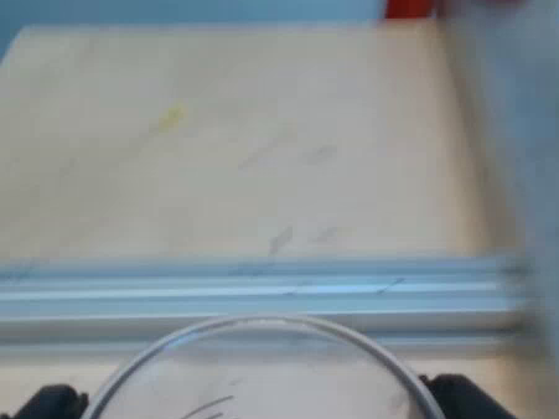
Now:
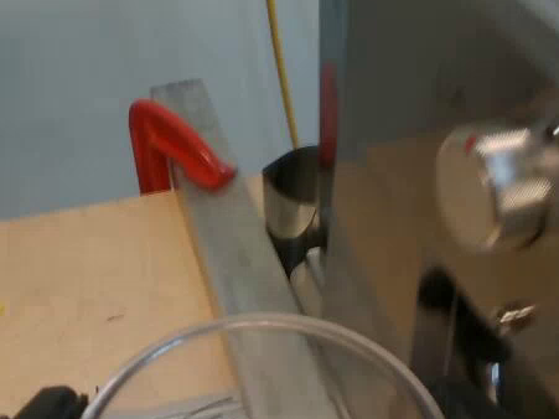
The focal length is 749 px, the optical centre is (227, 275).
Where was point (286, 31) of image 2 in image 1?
out of view
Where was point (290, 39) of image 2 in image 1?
out of view
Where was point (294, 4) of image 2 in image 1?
out of view
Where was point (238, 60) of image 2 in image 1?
out of view
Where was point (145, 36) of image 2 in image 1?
out of view
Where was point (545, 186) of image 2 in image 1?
out of view
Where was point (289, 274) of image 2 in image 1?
out of view
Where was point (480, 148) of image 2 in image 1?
out of view
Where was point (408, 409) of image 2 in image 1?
on the gripper
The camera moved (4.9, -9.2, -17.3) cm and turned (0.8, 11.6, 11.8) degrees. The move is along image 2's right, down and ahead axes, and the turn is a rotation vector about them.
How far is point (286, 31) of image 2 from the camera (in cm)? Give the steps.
In image 1: out of view, so can't triangulate
Estimated depth: about 108.6 cm
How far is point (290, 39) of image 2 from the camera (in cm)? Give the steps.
In image 1: out of view, so can't triangulate
Estimated depth: about 109.5 cm
